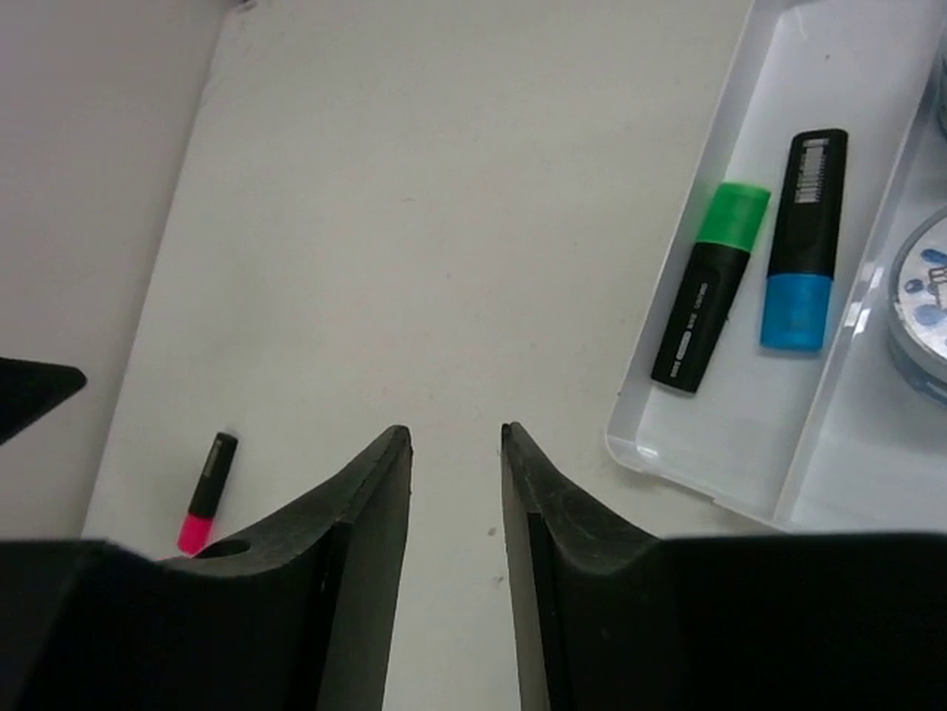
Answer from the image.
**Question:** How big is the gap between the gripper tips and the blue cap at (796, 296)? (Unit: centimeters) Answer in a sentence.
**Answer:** The fingertips are 19.2 cm from the blue cap at (796, 296).

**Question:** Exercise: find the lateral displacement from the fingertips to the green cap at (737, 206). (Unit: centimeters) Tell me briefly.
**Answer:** For the green cap at (737, 206): 13.2 cm to the right.

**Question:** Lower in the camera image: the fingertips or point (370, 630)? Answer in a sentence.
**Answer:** Point (370, 630) is lower in the camera image.

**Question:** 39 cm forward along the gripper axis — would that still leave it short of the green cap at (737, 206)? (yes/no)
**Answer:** no

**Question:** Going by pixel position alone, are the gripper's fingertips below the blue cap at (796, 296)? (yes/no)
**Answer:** Yes.

